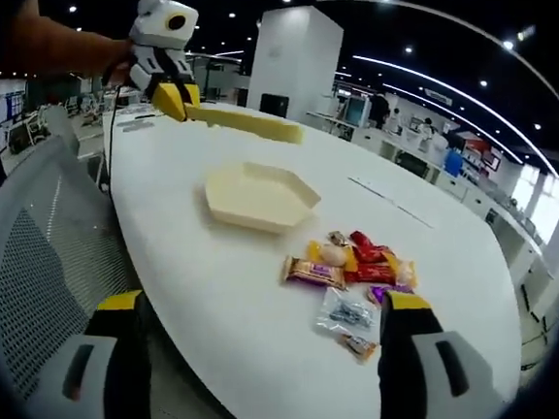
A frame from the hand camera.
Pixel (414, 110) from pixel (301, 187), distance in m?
7.05
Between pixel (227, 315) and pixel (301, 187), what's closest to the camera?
pixel (227, 315)
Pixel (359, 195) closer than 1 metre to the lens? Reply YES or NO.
YES
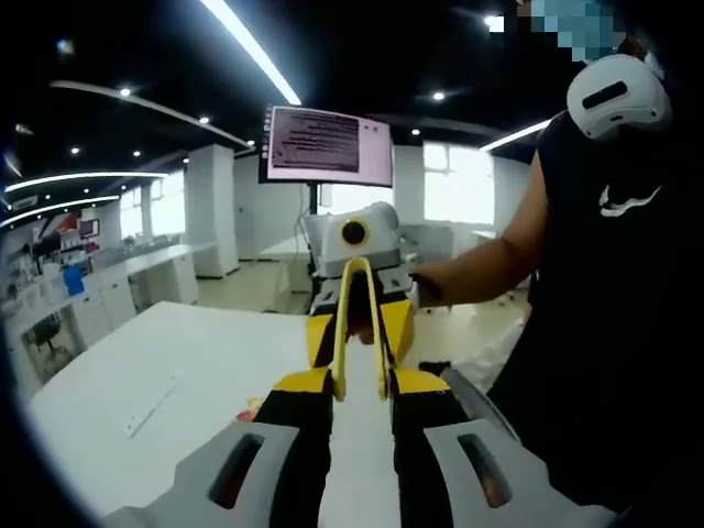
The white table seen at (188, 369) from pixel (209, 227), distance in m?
4.05
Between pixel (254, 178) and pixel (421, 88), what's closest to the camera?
pixel (421, 88)
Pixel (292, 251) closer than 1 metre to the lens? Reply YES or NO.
NO
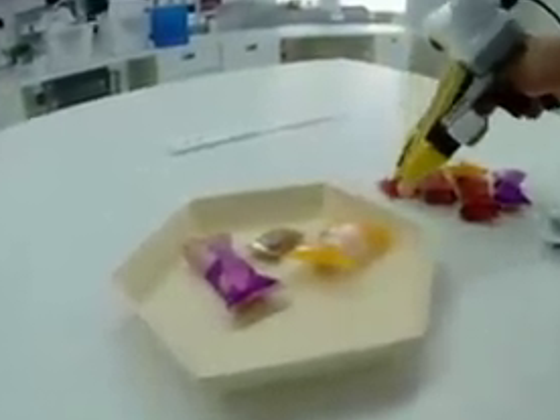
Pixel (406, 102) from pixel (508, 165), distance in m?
0.34
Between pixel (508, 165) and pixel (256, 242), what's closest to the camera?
pixel (256, 242)
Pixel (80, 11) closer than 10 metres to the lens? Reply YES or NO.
YES
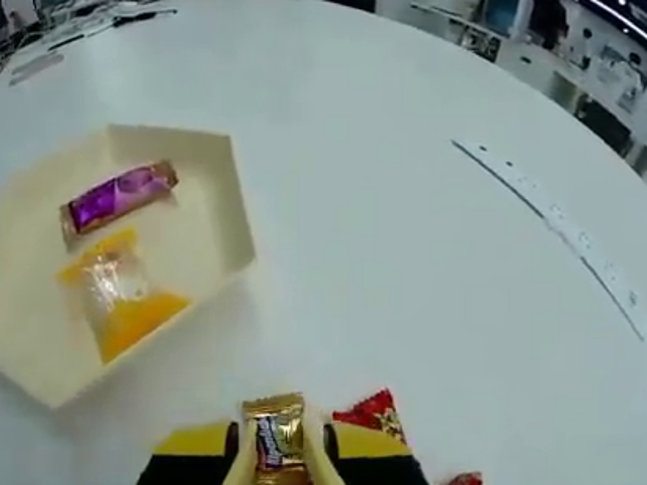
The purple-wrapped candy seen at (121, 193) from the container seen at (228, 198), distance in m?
0.07
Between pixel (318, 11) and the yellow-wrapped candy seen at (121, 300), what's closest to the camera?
yellow-wrapped candy seen at (121, 300)
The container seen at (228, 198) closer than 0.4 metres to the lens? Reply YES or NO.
YES
